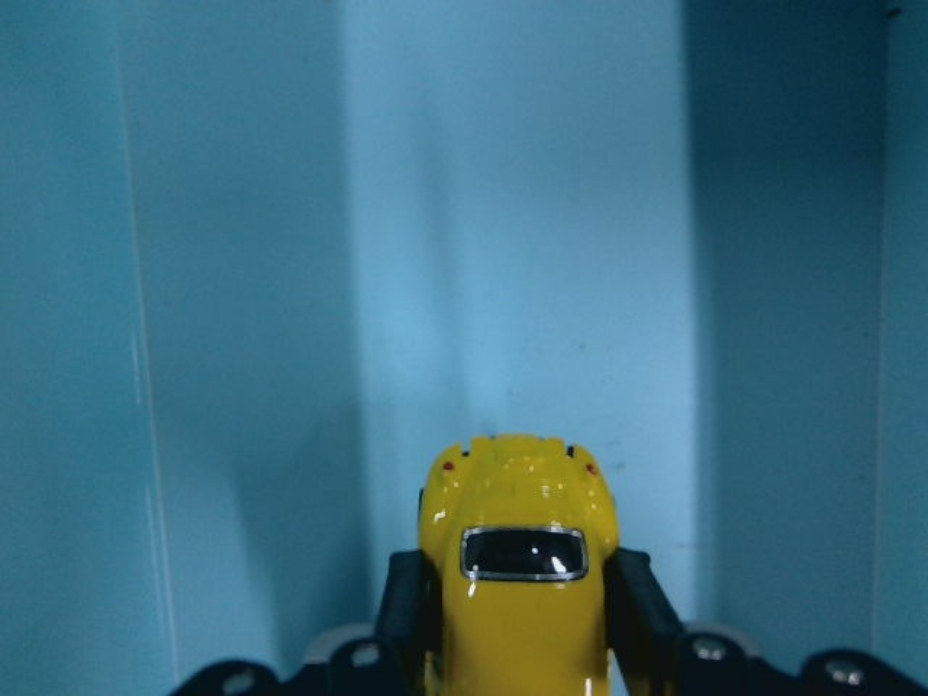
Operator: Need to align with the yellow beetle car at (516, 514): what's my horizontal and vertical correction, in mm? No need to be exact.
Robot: Left 2 millimeters / up 26 millimeters
